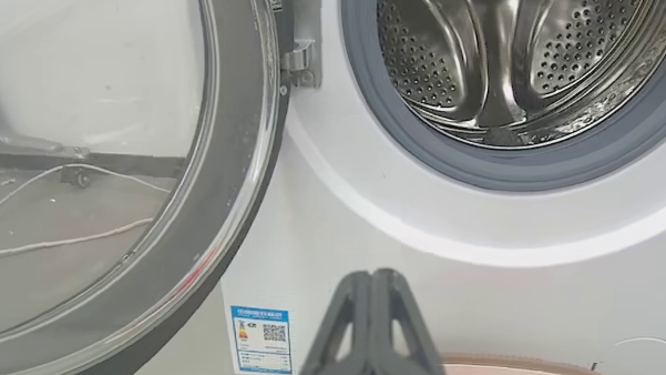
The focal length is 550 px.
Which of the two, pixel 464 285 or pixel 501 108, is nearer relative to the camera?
pixel 464 285

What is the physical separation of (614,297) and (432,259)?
208 millimetres

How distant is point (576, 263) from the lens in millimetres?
543

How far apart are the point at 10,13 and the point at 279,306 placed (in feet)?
1.36

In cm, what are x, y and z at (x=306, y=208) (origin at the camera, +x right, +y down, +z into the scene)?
(-2.7, 2.2, 55.9)

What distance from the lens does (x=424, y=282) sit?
0.58 metres

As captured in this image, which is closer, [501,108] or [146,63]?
[146,63]

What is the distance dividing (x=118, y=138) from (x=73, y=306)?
10.9cm

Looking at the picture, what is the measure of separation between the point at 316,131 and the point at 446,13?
1.299 ft

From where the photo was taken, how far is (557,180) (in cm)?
52.5

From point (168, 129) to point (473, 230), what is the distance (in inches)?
12.90

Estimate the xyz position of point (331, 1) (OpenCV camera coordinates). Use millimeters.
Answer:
(0, -157, 486)

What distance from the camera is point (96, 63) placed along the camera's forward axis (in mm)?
328

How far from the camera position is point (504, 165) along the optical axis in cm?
53.0

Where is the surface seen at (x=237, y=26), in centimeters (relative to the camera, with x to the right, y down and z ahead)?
(-5.4, -9.2, 33.5)

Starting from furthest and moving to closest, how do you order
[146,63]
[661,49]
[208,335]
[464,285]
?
[208,335]
[464,285]
[661,49]
[146,63]

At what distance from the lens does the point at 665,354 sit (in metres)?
0.59

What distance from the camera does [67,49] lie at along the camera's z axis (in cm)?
31.6

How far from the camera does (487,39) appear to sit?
84.0 cm

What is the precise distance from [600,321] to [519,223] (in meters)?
0.16

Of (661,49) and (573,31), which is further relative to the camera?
(573,31)

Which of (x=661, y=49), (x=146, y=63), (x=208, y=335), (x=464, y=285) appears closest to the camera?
(x=146, y=63)

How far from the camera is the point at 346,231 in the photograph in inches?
22.26
